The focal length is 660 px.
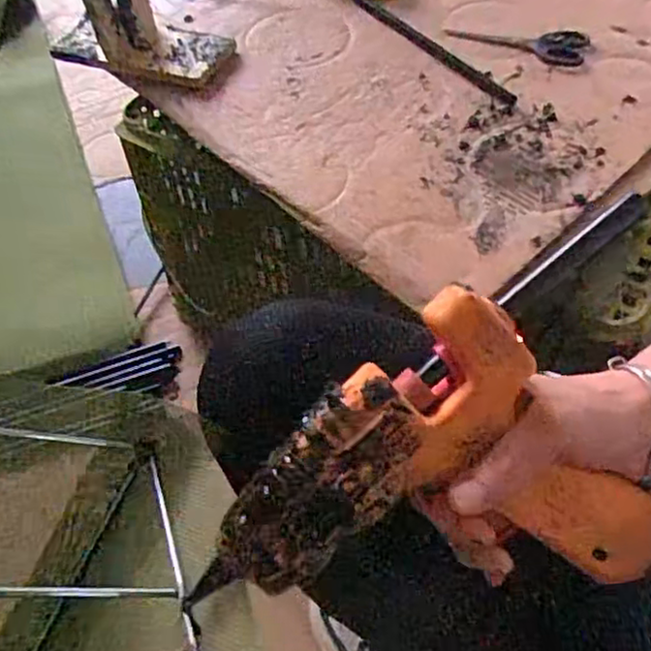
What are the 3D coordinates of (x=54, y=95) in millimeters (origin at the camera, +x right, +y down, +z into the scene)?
(-498, -424, 1217)

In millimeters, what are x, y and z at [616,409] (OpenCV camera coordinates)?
(132, 38, 300)

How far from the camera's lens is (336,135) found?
0.634m

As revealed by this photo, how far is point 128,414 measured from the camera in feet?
2.763

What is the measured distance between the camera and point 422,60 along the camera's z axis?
2.252ft

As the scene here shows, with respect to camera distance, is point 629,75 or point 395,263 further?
point 629,75

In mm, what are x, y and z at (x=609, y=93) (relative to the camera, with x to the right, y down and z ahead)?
(279, -228, 636)

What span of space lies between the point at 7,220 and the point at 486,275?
95.1cm

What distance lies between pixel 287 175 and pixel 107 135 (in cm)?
73.4

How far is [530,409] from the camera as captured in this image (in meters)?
0.293

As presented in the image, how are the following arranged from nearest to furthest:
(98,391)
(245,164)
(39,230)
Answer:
(245,164) < (98,391) < (39,230)

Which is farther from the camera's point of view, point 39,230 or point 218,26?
point 39,230

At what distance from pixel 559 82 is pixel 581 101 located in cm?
3.4

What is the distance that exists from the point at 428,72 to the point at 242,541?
0.544 m

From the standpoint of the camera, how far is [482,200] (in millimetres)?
569

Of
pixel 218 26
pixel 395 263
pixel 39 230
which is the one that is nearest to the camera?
pixel 395 263

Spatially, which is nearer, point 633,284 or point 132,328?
point 633,284

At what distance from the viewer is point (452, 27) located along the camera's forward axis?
72.3 centimetres

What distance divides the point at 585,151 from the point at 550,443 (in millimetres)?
396

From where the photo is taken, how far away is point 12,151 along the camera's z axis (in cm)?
116.6

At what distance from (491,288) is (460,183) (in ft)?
0.398

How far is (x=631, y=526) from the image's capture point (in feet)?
1.010

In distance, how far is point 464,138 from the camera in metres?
0.617
